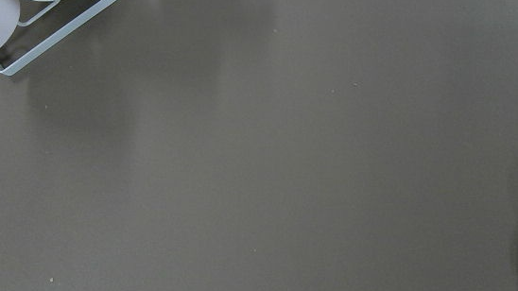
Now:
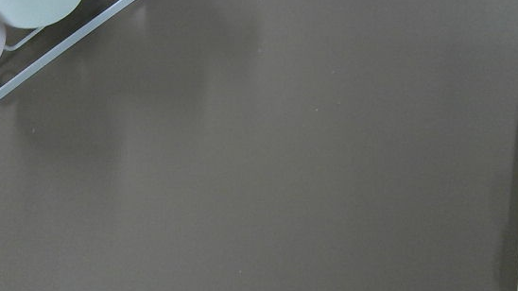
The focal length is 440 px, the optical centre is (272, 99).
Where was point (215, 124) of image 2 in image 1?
[229, 104]
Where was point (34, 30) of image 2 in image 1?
[48, 5]
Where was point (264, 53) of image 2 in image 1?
[278, 33]
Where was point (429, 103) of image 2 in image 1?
[446, 85]
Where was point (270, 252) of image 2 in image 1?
[283, 233]
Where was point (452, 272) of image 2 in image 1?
[467, 256]
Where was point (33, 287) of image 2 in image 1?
[45, 264]
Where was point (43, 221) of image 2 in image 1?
[55, 199]
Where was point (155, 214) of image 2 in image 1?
[167, 194]
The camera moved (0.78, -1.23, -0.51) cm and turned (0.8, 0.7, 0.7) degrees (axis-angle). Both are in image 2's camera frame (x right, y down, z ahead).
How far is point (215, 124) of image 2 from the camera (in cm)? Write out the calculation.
Same point in image 1: (229, 104)
Lens distortion: small
Corrected for the turn = (229, 104) rotated by (-0.8, -0.7, -0.7) degrees = (224, 111)
Shift in y = 111 − 124 = -13 px
Pixels from centre = 111 − 99 = 12 px
Depth = (focal length × move down − pixels from centre × move ahead) ÷ shift = (440 × (-1.23) − 12 × (-0.51)) ÷ (-13) = (-541.2 − (-6.12)) ÷ (-13) = -535.08 ÷ (-13) = 41.2 cm
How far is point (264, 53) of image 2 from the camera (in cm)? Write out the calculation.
Same point in image 1: (278, 33)
Lens distortion: small
Corrected for the turn = (278, 33) rotated by (-0.8, -0.7, -0.7) degrees = (272, 39)
Shift in y = 39 − 53 = -14 px
Pixels from centre = 39 − 99 = -60 px
Depth = (focal length × move down − pixels from centre × move ahead) ÷ shift = (440 × (-1.23) − (-60) × (-0.51)) ÷ (-14) = (-541.2 − 30.6) ÷ (-14) = -571.8 ÷ (-14) = 40.8 cm
